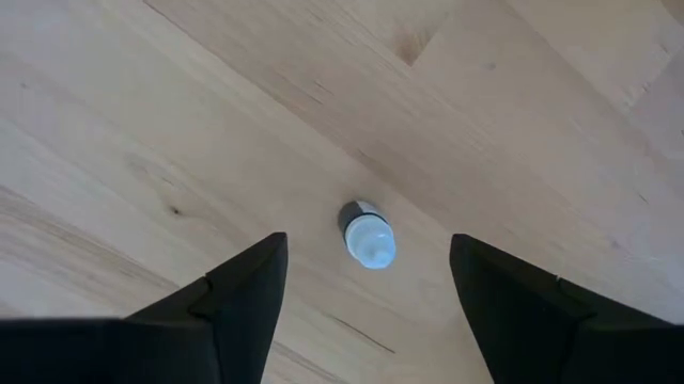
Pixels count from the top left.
The small white-capped bottle is at a depth of 5 inches.
